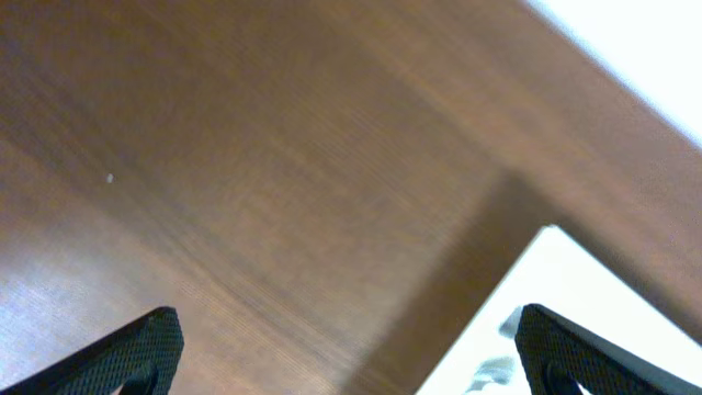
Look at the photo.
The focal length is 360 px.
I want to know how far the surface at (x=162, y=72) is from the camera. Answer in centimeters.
Approximately 33.2 cm.
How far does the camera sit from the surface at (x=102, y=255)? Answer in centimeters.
The camera is 32.8 cm from the surface at (x=102, y=255).
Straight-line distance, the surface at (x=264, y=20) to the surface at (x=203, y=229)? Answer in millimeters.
Close to 207 mm.
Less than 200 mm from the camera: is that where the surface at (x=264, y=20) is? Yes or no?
no
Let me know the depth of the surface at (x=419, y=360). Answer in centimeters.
That's 34.8 cm.
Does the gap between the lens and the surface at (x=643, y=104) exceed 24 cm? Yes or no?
yes
